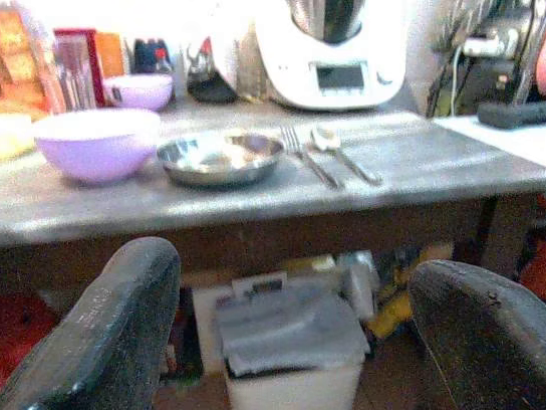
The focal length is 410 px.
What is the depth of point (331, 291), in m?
1.059
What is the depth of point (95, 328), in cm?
6.4
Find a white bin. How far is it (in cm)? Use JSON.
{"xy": [292, 382], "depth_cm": 90.6}
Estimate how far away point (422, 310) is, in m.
0.101
